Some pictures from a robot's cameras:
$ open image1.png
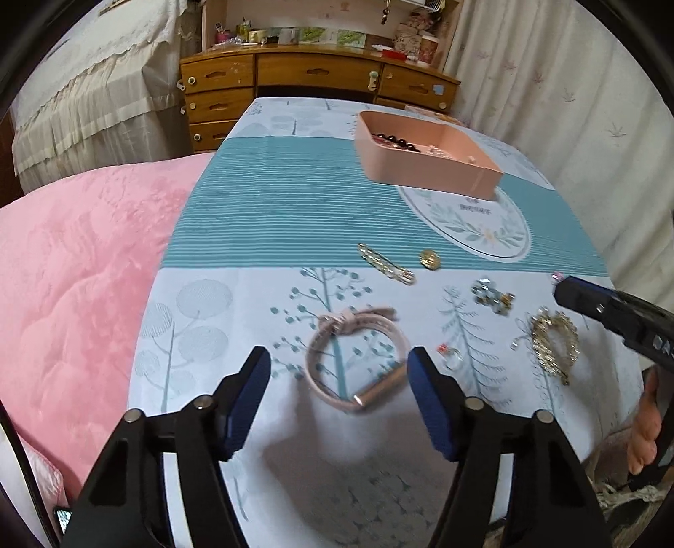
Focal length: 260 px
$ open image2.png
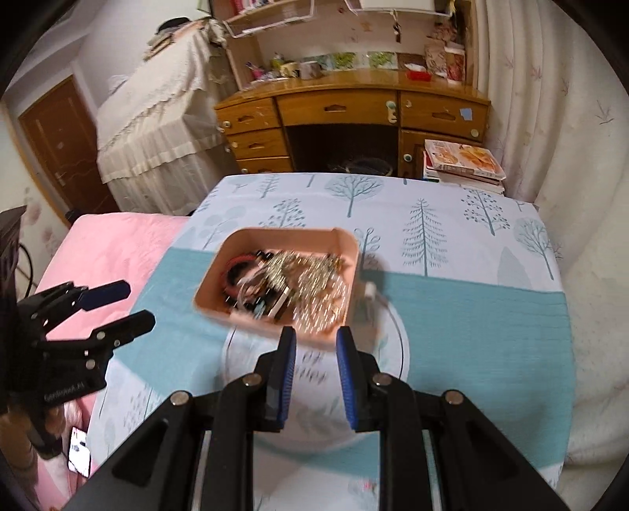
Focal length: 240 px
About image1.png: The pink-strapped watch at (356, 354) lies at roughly 165 mm from the camera.
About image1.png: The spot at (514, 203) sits 311 mm from the camera.
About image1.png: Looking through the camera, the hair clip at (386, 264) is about 208 mm away.
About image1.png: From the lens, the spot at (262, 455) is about 122 mm away.
